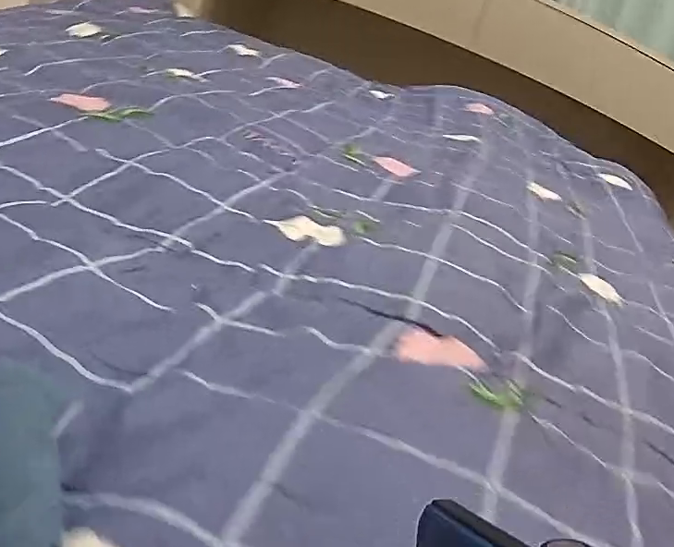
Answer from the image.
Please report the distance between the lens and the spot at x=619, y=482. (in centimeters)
26.7 cm

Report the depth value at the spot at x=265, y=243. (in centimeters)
37.9 cm

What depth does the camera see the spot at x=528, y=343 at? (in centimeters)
36.0 cm

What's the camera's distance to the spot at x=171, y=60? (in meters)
0.758 m

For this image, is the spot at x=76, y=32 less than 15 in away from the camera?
No

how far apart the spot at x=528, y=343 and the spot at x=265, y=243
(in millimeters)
154 mm

